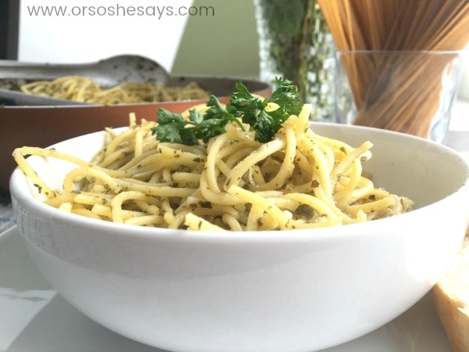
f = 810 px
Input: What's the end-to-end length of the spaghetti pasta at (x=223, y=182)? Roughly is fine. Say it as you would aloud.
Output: Thirteen centimetres
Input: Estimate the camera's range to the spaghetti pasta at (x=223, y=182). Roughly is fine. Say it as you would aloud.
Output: Twenty-seven centimetres
